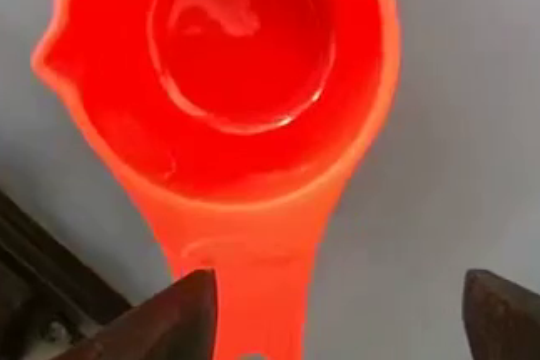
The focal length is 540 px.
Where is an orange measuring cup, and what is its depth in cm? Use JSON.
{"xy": [214, 59], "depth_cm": 16.7}
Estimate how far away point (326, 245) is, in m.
0.193
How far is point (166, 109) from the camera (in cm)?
16.6
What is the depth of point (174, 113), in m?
0.168
